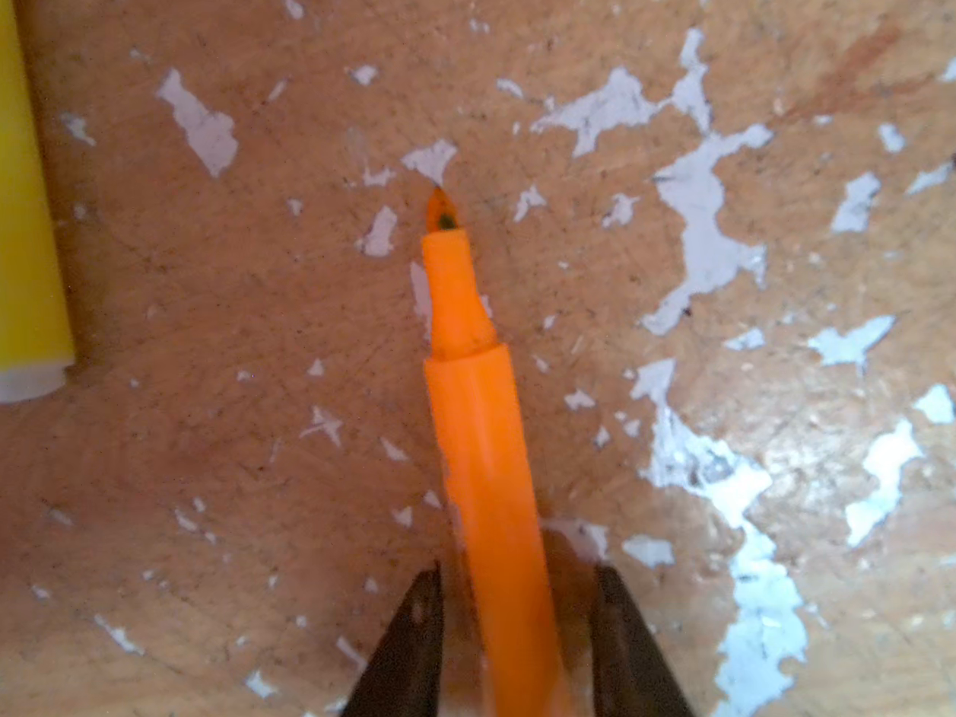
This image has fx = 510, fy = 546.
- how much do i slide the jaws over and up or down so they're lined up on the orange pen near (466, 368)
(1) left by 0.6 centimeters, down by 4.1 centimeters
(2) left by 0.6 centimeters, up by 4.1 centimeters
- (2)
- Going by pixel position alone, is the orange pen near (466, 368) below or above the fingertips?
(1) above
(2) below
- (1)
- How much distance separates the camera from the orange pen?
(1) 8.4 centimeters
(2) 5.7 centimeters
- (1)
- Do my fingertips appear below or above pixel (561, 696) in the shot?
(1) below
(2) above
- (2)
